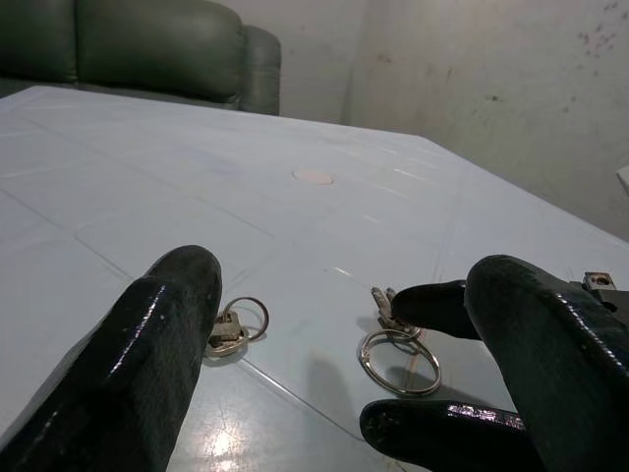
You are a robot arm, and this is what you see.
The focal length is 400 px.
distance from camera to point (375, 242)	0.335 m.
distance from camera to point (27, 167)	0.342 m.
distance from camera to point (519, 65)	0.939 m.
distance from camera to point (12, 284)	0.198 m.
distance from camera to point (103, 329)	0.063 m.
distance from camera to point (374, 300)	0.250 m.
